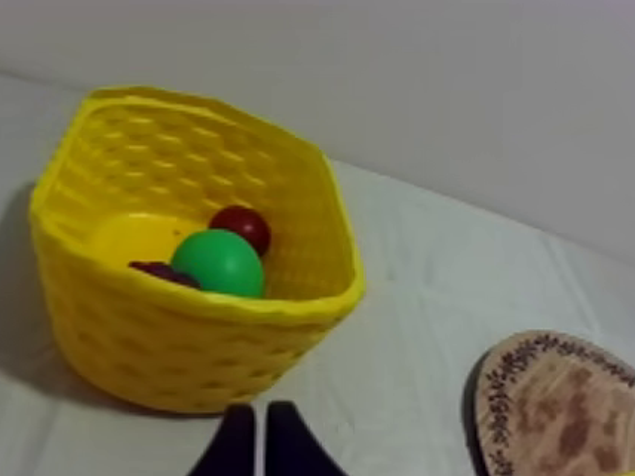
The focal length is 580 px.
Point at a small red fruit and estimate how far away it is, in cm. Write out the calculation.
Location: (239, 215)
Endpoints: (219, 211), (269, 240)
Apparent size = sqrt((269 - 219)^2 + (240 - 211)^2) = 58 px
True size ≈ 4.4 cm
Distance from the camera = focal length * true size / apparent size = 580 * 4.4 / 58 = 44.0 cm
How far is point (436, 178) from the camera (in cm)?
62.8
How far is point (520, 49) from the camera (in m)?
0.53
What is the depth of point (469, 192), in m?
0.63
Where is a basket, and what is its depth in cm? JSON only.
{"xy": [166, 157], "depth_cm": 43.2}
